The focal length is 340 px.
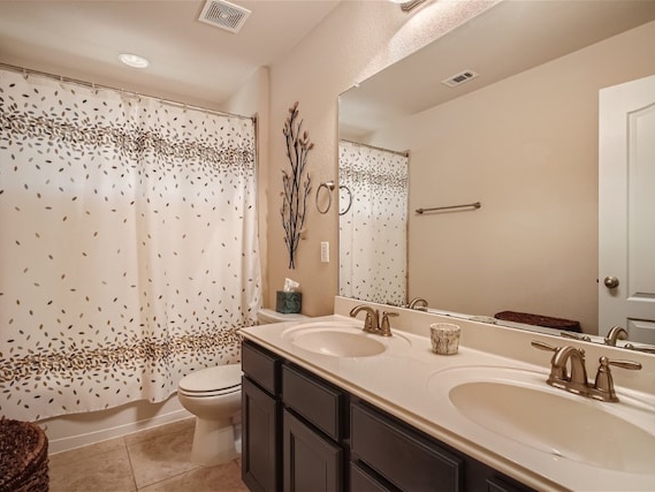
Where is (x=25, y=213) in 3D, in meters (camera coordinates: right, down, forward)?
(-1.67, -0.18, 1.96)

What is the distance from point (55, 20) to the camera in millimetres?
2131

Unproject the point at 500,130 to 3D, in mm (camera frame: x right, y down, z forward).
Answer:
(611, -407, 1194)

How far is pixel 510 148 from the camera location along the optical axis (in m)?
1.16

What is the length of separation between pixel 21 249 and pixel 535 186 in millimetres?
2524

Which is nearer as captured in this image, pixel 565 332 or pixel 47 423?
pixel 565 332

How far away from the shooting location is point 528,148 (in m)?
1.11

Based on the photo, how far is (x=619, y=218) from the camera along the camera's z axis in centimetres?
91

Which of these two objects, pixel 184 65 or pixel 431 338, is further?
pixel 184 65

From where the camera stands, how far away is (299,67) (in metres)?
2.31

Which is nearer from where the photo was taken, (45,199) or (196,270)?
(45,199)

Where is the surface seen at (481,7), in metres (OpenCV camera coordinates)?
(0.57, -0.88, 1.25)

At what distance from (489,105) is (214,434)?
2.17m

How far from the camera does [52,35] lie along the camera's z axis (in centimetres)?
229

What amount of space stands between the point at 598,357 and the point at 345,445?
0.75 meters

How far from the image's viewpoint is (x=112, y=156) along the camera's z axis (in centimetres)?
222

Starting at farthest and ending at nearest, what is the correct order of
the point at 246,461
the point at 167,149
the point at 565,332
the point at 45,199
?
the point at 167,149 > the point at 45,199 > the point at 246,461 > the point at 565,332

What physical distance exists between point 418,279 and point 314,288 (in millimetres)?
797

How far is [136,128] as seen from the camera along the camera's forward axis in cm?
229

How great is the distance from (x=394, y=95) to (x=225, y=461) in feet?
7.18

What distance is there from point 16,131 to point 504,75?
8.06 ft

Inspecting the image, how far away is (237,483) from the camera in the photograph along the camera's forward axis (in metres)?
1.82

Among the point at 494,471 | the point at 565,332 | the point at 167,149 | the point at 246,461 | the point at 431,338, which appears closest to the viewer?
the point at 494,471
